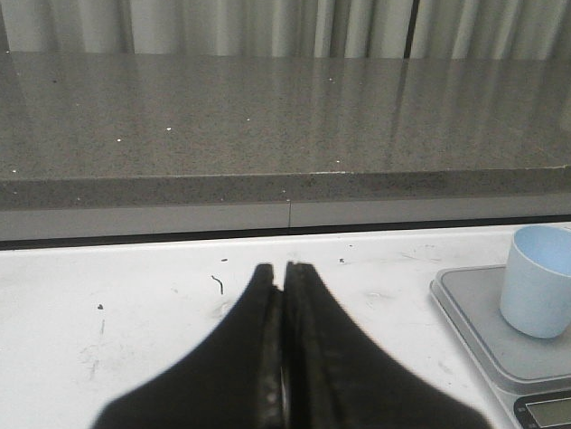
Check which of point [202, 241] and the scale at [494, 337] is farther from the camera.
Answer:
point [202, 241]
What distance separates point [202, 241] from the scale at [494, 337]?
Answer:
13.9 inches
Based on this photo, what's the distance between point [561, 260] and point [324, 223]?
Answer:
11.1 inches
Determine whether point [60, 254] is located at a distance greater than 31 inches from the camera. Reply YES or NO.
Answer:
NO
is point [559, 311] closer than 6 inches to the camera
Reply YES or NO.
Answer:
NO
